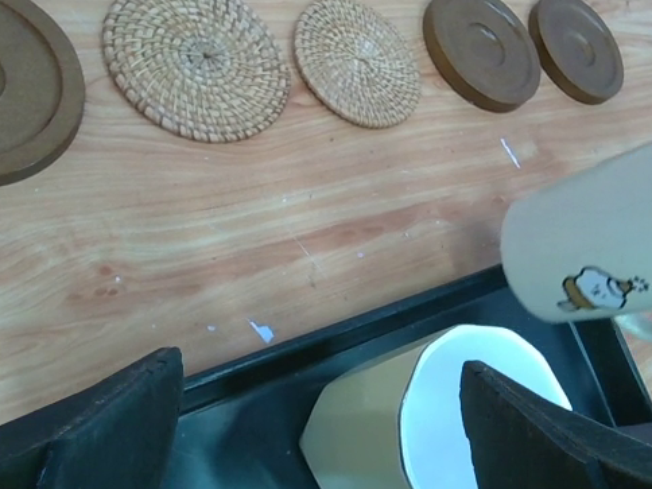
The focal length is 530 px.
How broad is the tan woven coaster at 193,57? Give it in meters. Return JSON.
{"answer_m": 0.11}
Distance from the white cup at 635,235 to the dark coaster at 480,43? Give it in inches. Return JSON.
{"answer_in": 10}
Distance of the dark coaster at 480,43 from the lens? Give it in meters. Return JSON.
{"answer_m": 0.41}
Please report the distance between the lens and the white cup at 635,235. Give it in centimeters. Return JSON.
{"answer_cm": 23}
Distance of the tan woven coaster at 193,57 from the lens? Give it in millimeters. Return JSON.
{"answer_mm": 298}
